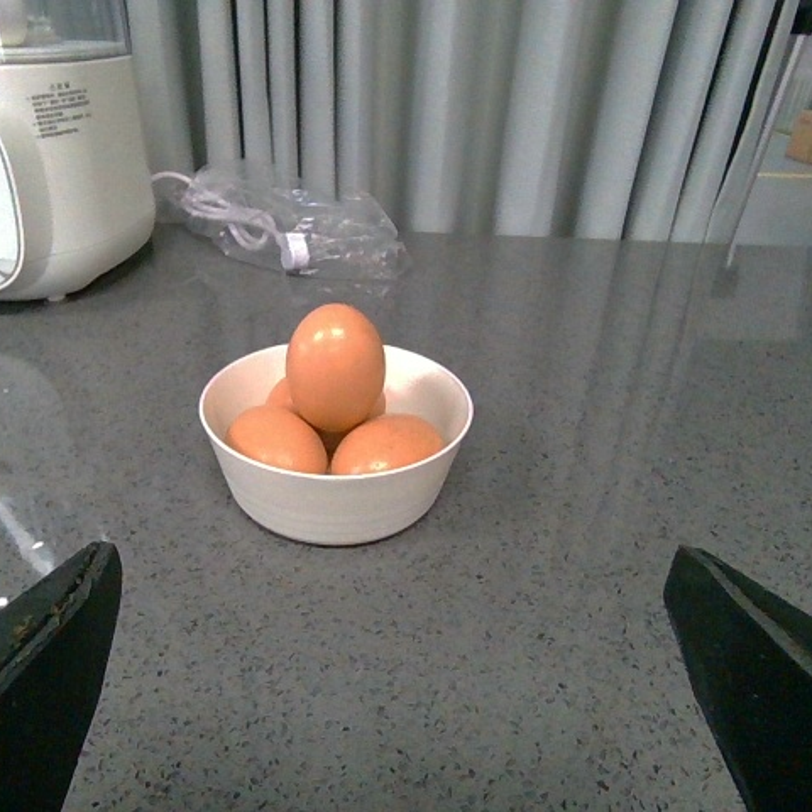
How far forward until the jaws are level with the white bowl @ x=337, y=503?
Something like 13.2 centimetres.
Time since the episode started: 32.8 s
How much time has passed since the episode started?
32.8 s
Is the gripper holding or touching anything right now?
No, the gripper is open and isn't holding anything.
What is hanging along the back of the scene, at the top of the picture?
A grey curtain
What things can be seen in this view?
Brown eggs in a white bowl, a white appliance, a cord in a clear plastic bag, a speckled grey tabletop, a curtain and two black gripper fingers
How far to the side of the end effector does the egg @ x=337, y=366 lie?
0.5 centimetres to the left or so.
